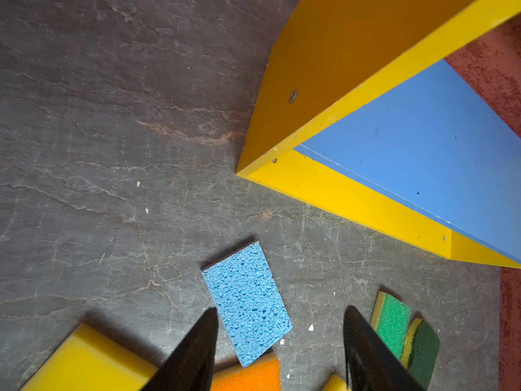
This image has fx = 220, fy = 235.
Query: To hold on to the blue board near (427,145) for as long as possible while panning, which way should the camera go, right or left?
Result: right
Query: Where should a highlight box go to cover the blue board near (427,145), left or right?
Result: right
